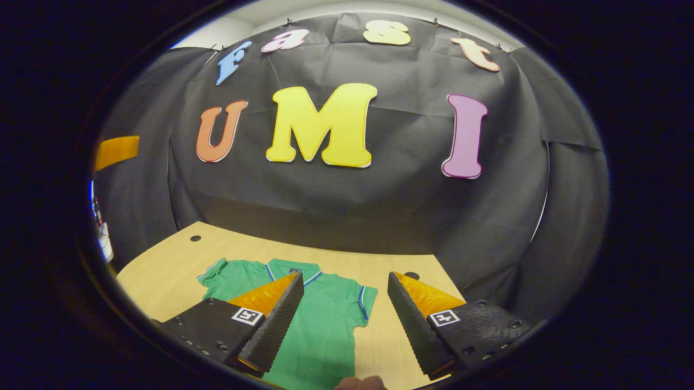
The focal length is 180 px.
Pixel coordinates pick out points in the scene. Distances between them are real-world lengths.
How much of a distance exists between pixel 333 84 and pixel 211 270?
2.476 feet

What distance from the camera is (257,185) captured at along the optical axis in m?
0.54

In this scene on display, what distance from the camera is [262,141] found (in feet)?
1.66

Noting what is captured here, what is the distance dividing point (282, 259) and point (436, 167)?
59.1 centimetres

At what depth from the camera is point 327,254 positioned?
0.59 m

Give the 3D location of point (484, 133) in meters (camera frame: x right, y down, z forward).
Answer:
(0.452, -0.248, 0.397)

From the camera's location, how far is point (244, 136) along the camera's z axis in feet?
1.66

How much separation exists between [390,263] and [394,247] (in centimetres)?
7.4

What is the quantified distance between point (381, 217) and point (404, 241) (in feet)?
0.49

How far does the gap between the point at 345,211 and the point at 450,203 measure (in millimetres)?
350

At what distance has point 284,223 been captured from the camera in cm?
57.9

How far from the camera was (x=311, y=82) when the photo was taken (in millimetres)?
448

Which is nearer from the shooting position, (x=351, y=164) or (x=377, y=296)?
(x=377, y=296)

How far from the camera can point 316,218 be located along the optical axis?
1.834 ft

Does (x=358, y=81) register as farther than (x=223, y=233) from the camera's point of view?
No

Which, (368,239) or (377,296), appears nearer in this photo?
(377,296)

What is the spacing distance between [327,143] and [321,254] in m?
0.42

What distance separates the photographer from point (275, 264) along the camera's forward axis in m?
0.47

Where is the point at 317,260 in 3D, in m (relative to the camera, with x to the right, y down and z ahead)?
(-0.102, 0.233, 0.544)

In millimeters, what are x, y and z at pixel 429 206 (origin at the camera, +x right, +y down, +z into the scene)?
(264, 26, 516)

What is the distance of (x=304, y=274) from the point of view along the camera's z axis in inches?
17.87
